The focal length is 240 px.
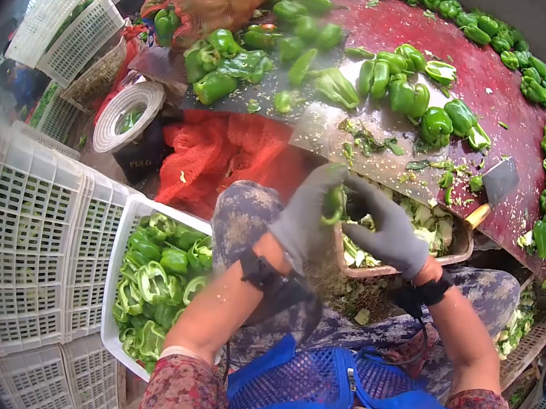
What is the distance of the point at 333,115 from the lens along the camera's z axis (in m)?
0.519

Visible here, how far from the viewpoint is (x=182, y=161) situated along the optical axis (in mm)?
682

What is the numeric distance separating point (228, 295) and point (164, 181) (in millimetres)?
556

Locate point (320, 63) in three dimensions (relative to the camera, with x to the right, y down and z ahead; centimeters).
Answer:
(11.6, -38.6, 55.9)

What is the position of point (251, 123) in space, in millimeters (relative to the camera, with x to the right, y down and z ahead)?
(-66, -225, 639)

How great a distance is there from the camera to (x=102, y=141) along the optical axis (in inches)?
25.48

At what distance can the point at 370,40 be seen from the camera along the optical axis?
0.552 m

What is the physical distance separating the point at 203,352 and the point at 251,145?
1.665 feet

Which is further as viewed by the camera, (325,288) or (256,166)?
(325,288)

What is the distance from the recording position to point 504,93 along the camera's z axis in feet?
1.439

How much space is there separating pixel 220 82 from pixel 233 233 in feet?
1.391

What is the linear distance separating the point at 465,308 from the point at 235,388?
36.1 cm

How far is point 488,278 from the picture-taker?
29.4cm

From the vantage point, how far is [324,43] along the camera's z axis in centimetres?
51.9

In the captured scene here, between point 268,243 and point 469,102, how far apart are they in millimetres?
670

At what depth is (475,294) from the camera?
0.297 meters

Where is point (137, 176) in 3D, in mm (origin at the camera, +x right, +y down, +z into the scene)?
(-576, -117, 884)

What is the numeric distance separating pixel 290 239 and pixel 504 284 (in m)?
0.402

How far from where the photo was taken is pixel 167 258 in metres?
0.545
